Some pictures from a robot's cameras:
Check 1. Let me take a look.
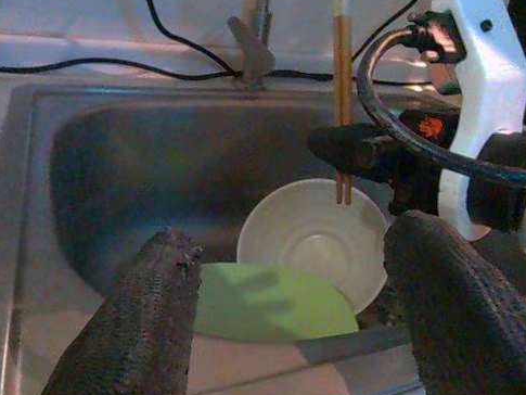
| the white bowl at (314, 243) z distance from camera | 50.7 cm |
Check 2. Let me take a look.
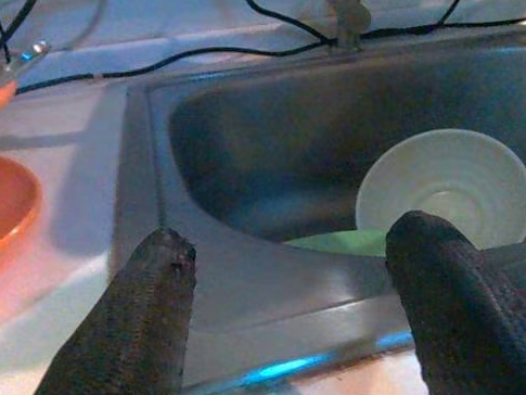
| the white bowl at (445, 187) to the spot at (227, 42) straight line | 30.8 cm |
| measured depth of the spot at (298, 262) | 17.4 cm |
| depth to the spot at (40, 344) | 14.7 cm |
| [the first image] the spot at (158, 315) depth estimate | 7.2 cm |
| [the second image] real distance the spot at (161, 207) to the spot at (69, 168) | 10.1 cm |
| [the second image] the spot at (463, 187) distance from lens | 46.2 cm |
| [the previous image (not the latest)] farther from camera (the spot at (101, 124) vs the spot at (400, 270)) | the spot at (101, 124) |
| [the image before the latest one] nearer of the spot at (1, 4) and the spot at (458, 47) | the spot at (458, 47) |
